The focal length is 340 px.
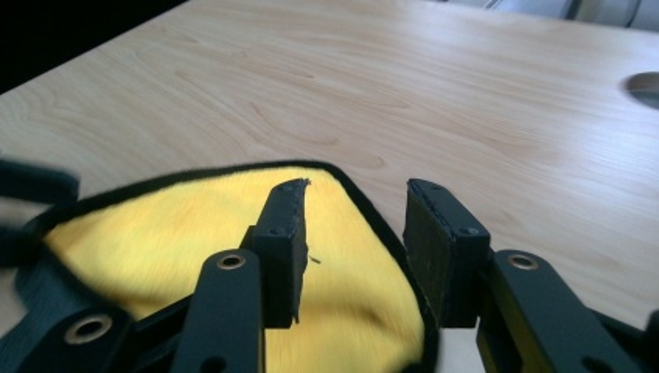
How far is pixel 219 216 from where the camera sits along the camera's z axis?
0.193 m

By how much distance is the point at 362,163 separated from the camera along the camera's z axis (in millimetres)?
236

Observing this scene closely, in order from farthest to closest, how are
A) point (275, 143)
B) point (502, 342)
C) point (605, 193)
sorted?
point (275, 143) > point (605, 193) > point (502, 342)

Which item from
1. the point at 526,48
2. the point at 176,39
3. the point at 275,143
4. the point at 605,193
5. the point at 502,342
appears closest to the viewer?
the point at 502,342

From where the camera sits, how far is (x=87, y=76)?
388 mm

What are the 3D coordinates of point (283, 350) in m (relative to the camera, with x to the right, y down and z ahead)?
(-0.020, 0.074, 0.151)

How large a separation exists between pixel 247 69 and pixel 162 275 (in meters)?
0.243

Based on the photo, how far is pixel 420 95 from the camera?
27.7 cm

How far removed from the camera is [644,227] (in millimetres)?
178

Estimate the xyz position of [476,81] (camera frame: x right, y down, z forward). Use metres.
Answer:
(0.122, -0.087, 0.279)

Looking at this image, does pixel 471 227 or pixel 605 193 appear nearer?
pixel 471 227

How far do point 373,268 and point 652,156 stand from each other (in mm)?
191

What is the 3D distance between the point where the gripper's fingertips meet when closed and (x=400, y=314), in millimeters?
65

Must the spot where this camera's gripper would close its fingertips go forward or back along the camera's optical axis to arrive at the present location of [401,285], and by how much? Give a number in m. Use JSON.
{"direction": "forward", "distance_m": 0.047}

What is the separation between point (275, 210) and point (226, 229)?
11.3cm

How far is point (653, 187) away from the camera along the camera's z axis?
193 mm

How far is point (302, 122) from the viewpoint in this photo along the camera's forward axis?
27.7cm

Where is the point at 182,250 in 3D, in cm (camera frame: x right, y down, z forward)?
(-7.6, 3.4, 17.6)

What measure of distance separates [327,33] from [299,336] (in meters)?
0.323

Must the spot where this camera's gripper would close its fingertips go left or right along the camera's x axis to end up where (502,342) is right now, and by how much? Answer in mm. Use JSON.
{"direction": "right", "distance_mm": 26}

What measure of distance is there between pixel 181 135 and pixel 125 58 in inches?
8.04

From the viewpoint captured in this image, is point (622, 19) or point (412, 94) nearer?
point (412, 94)

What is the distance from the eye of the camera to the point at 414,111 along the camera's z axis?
0.266m

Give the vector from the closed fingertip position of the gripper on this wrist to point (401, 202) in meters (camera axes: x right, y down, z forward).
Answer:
(0.036, 0.004, 0.098)

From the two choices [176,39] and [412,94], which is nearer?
[412,94]

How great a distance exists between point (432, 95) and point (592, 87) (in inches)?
4.61

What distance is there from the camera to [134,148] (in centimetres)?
28.5
